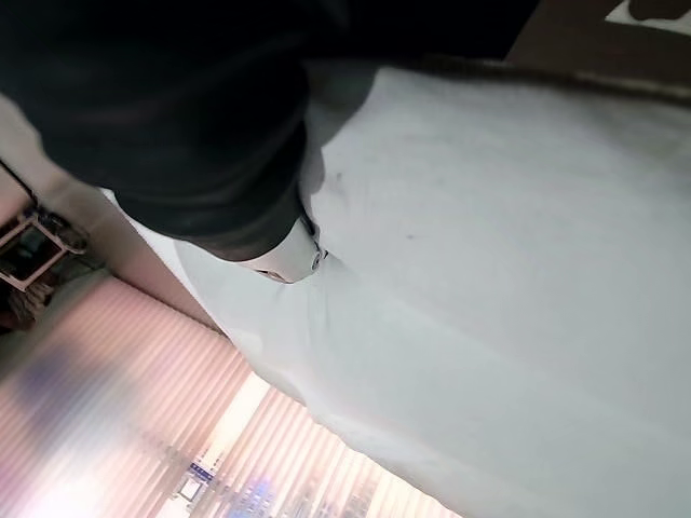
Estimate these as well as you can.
Input: distance from camera to the point at (174,403)?
Output: 1.60 m
Input: Depth reading at the point at (139,467)?
Output: 1.46 m
Input: Could you tell me how far apart the point at (139,467) and the point at (174,403) really are?
Output: 0.28 m
